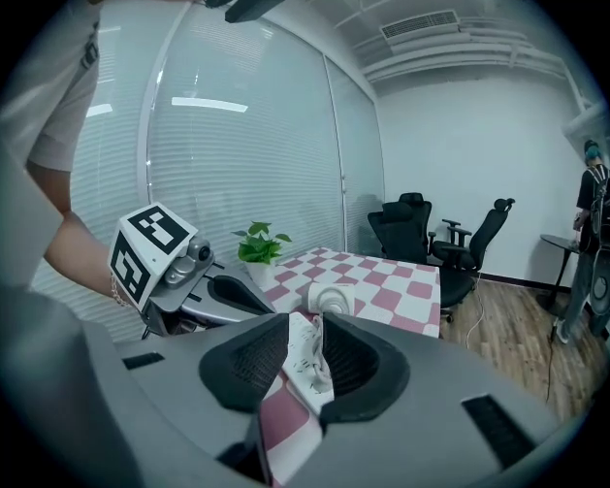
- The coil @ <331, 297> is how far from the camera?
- 0.283 m
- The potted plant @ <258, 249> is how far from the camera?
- 0.462 m
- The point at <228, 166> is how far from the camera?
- 0.506 m
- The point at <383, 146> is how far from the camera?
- 1.770 m
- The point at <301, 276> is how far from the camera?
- 0.505 m
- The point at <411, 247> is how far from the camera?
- 1.132 m
